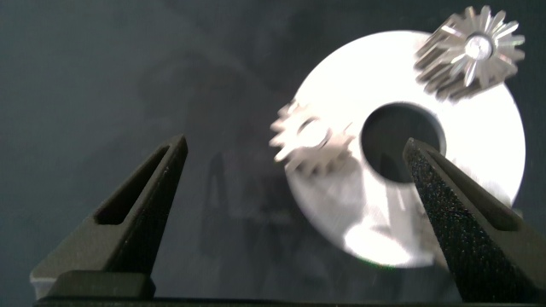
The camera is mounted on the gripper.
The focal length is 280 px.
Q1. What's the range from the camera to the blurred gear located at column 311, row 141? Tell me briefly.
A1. I'd estimate 0.158 metres.

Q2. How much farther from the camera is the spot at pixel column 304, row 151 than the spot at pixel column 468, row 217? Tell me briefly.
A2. The spot at pixel column 304, row 151 sits 0.083 metres further back.

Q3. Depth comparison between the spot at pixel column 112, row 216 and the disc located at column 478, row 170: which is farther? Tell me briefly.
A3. The disc located at column 478, row 170 is deeper.

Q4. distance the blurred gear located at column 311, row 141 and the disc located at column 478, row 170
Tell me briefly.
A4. Best guess: 0.097 metres.

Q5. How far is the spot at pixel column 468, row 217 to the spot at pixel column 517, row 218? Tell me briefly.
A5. Best guess: 0.013 metres.

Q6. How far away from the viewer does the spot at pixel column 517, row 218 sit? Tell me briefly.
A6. Maybe 0.079 metres.

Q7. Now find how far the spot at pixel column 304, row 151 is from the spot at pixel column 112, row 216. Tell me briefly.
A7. Close to 0.108 metres.

